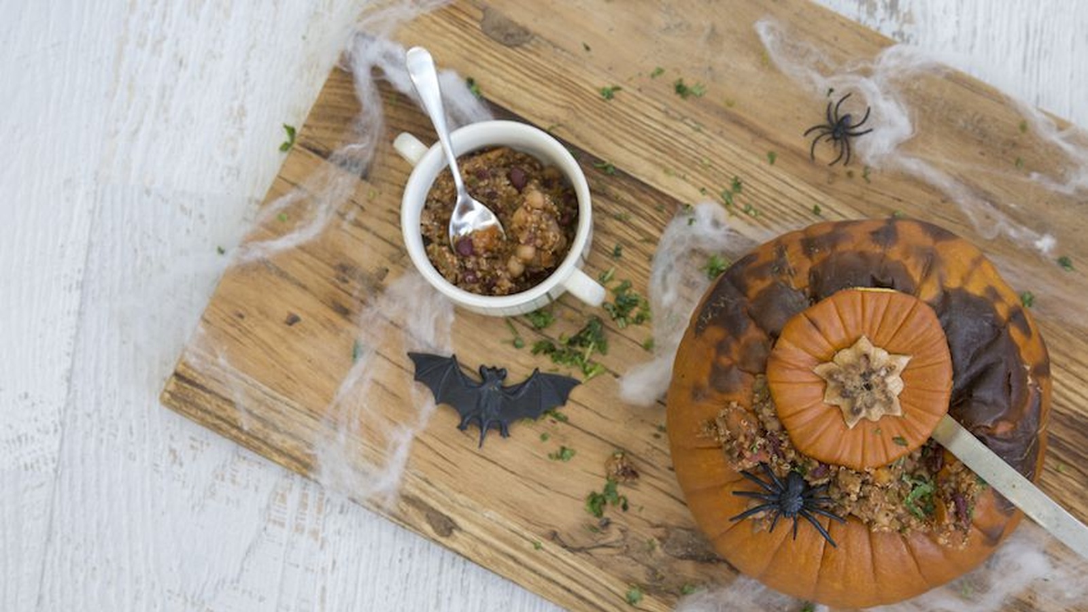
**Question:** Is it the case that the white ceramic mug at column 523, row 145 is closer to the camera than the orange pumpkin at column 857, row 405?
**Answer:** No.

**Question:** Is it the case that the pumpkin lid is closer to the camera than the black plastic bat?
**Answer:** Yes.

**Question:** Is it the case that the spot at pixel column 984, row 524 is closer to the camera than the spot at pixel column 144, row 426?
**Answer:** Yes.

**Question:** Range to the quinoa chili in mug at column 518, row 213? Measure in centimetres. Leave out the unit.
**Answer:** 84.7

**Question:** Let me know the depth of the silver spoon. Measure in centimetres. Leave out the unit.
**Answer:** 84.7

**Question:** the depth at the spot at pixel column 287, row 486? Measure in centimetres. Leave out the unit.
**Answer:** 94.4

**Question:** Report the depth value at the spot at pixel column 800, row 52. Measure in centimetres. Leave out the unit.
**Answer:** 90.4

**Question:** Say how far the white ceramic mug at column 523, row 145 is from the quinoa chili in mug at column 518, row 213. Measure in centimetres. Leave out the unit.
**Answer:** 4.9

